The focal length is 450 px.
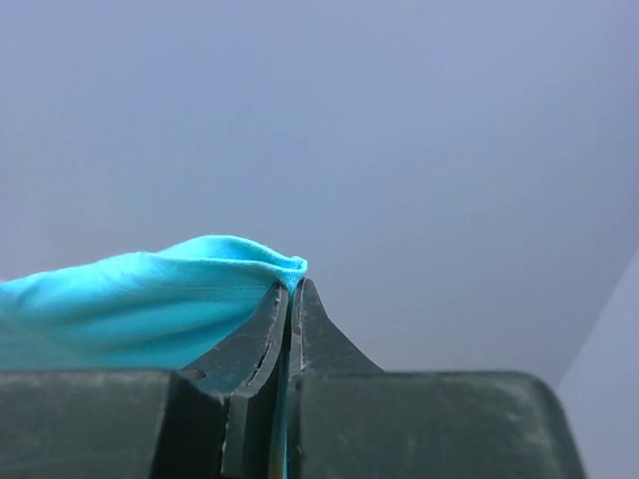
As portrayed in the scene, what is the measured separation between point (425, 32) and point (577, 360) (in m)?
0.482

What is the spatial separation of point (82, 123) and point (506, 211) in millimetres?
649

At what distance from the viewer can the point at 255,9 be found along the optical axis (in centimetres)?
53.4

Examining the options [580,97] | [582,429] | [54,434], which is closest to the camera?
[54,434]

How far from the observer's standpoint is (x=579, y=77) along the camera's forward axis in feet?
1.539

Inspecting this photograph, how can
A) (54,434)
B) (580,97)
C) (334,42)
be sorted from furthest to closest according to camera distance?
(334,42) → (580,97) → (54,434)

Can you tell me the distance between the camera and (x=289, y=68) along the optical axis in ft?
1.823

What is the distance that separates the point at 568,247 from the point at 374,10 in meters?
0.370

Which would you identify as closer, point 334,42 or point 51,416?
point 51,416

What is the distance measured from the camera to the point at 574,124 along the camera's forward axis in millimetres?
492

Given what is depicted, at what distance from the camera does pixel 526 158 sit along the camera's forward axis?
0.523 m

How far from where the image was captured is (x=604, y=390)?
1.808 ft

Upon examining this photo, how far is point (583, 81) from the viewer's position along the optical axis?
470mm

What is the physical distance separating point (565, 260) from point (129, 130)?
64.7 centimetres

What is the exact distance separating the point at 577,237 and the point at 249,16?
1.594ft

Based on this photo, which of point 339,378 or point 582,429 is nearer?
point 339,378

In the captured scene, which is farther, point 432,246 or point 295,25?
point 432,246

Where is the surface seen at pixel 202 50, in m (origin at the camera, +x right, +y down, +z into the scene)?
(-0.155, -0.251, 0.579)

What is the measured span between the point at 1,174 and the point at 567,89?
0.934 meters

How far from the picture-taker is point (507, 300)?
24.36 inches

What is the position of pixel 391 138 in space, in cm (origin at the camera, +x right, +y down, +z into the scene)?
(9.0, -12.8, 56.0)

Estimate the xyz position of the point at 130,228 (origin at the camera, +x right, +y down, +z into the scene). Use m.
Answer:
(-0.336, -0.020, 0.779)

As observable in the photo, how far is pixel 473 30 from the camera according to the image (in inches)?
18.77
